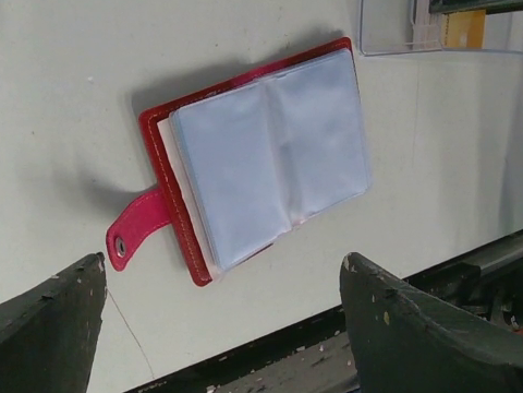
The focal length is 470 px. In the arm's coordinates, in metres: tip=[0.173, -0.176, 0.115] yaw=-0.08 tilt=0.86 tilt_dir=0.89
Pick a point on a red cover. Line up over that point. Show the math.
Red cover: at (157, 114)
Going straight down, the gripper lands at: (105, 207)
Gap right in the image ~ 0.025 m
Gap up in the image ~ 0.046 m
Image right, in the arm's axes = (cos(yaw), sin(yaw)) = (cos(-0.08), sin(-0.08)) = (0.997, -0.080)
Image up, in the arm's axes = (-sin(yaw), cos(yaw)) = (0.080, 0.997)
Move = gap right * image right + gap up * image up = 0.025 * (0.997, -0.080) + 0.046 * (0.080, 0.997) = (0.029, 0.044) m
New position = tip + move = (0.173, -0.176) + (0.029, 0.044) = (0.202, -0.132) m
Distance to move = sqrt(0.029**2 + 0.044**2) = 0.053 m
Lined up to begin with (within 0.02 m)? 0.053 >= 0.02, so no
